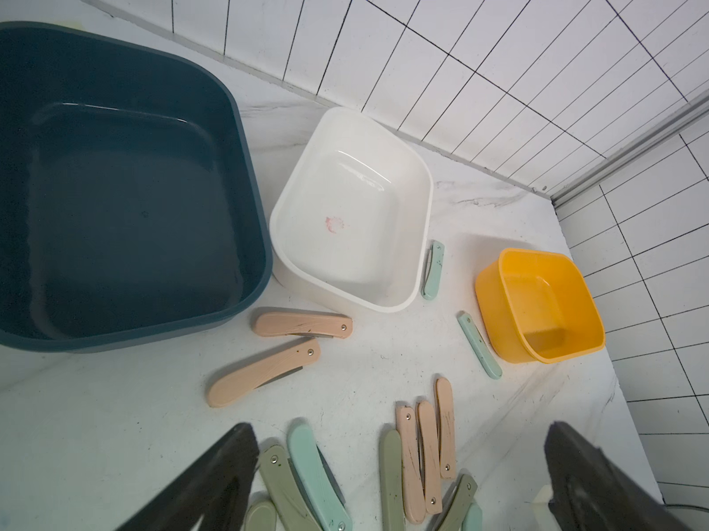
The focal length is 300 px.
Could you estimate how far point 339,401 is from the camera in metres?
0.302

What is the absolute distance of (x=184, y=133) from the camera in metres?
0.340

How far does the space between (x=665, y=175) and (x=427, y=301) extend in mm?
641

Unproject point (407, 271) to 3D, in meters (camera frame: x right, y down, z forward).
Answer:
(0.065, 0.007, 0.346)

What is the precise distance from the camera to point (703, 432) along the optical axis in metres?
0.467

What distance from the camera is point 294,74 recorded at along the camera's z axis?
46.6 centimetres

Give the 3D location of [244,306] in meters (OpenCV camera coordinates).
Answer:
(-0.081, 0.030, 0.239)

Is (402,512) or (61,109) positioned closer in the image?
(402,512)

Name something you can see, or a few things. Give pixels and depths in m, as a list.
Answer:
- dark-blue box (106,206): 0.285 m
- desk (92,436): 0.230 m

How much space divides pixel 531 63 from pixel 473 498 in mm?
593

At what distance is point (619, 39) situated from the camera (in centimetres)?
42.4

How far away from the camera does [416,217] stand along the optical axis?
0.389 m

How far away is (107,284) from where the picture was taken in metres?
0.264

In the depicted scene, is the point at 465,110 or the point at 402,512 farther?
the point at 465,110

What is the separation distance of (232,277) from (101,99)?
7.61 inches

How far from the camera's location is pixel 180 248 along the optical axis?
0.970 feet

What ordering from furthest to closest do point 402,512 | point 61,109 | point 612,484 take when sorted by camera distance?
point 61,109, point 402,512, point 612,484

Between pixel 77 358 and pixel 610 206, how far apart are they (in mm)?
943
